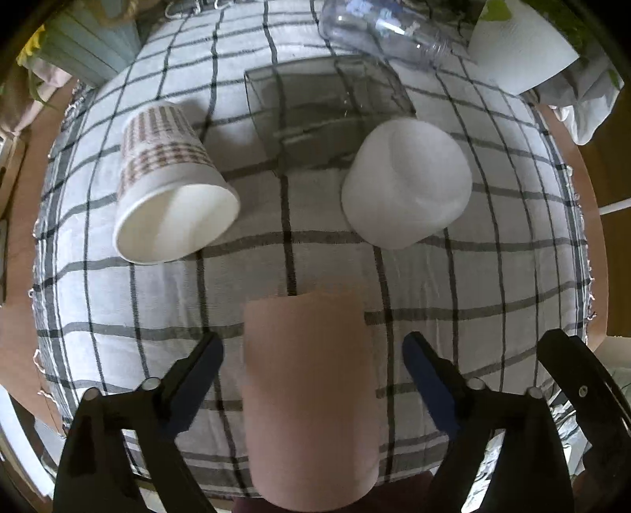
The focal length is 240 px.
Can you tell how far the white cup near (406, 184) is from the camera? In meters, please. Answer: about 0.096 m
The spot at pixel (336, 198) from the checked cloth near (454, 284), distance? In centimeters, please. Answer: about 10.7 cm
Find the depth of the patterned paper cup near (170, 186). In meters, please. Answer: about 0.087 m
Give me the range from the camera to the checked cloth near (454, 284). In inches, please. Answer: about 6.2 in
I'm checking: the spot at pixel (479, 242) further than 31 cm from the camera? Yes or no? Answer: no
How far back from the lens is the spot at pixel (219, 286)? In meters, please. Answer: about 0.149 m
